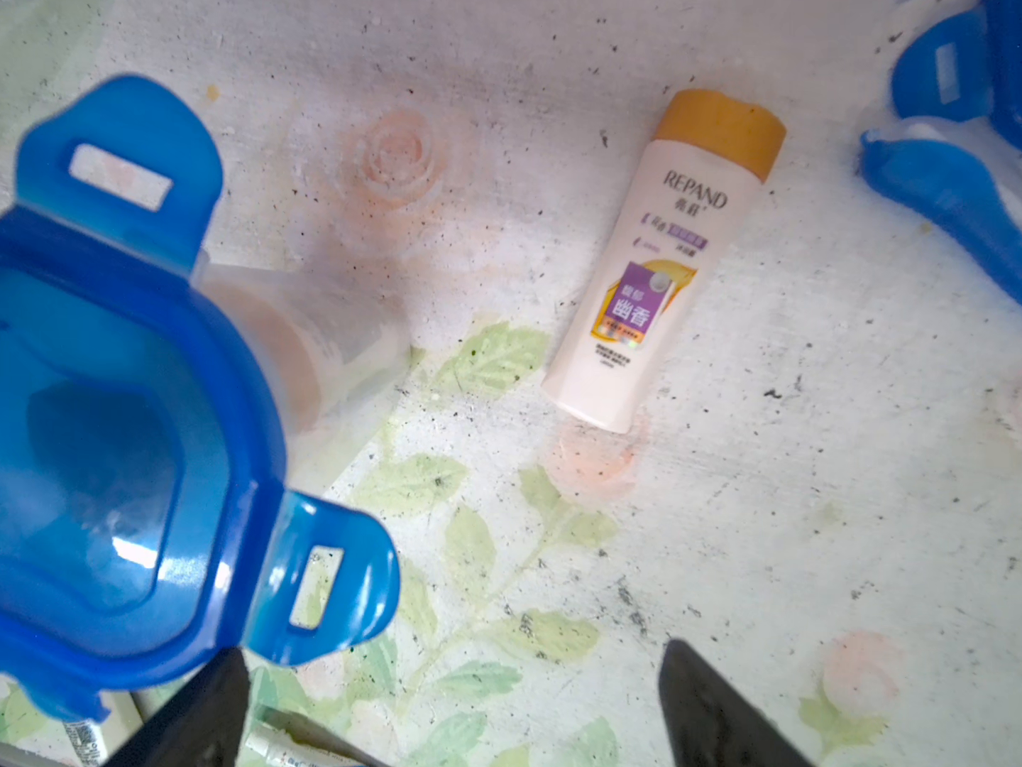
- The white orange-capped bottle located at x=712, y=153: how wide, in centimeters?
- 3.7cm
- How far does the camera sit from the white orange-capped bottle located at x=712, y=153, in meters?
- 0.169m
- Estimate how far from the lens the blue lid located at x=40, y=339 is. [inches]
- 3.3in
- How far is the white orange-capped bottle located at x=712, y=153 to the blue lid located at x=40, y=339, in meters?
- 0.199m
